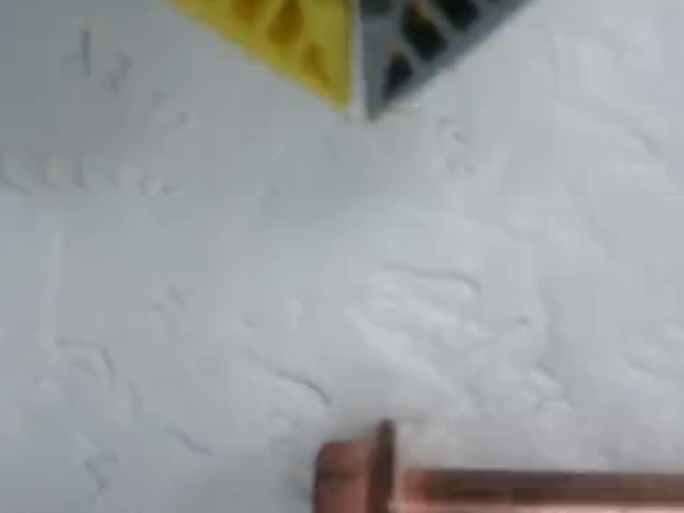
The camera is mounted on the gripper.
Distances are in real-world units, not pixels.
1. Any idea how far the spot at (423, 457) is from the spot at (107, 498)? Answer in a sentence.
My estimate is 7.2 cm.
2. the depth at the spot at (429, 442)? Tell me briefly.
Roughly 14.9 cm.
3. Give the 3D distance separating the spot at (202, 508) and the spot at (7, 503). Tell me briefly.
Just about 4.4 cm.
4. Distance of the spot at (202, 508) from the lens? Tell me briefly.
Looks like 14.6 cm.
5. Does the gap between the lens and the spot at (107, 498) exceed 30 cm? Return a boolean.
False
